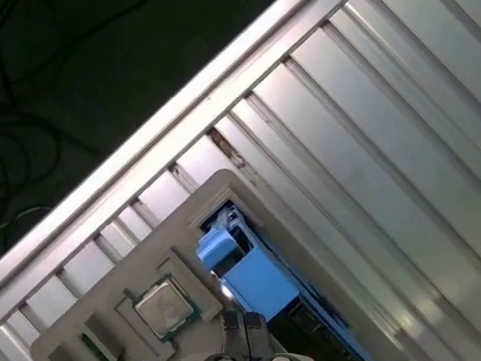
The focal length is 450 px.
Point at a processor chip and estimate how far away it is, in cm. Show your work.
Pixel: (165, 309)
Edges: (148, 290), (179, 326)
Size in the image = √((179 − 148)² + (326 − 290)²) = 48 px
Real size ≈ 3.4 cm
Distance = focal length × real size / size in the image = 450 × 3.4 / 48 = 31.9 cm
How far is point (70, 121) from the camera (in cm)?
120.6
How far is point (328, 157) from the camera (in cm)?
34.4
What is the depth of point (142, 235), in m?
0.345
